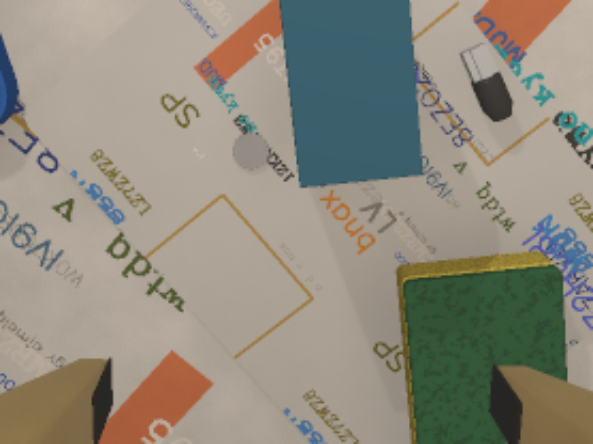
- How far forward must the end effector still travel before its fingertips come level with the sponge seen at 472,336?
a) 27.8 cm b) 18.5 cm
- b) 18.5 cm
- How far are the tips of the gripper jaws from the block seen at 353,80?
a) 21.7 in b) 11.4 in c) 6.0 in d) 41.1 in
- c) 6.0 in
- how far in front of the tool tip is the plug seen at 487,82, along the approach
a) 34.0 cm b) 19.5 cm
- b) 19.5 cm
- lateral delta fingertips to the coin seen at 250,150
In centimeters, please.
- Left: 1.1 cm
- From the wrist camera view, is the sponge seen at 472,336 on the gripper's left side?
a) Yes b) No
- b) No
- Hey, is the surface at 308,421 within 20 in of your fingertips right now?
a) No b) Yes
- b) Yes
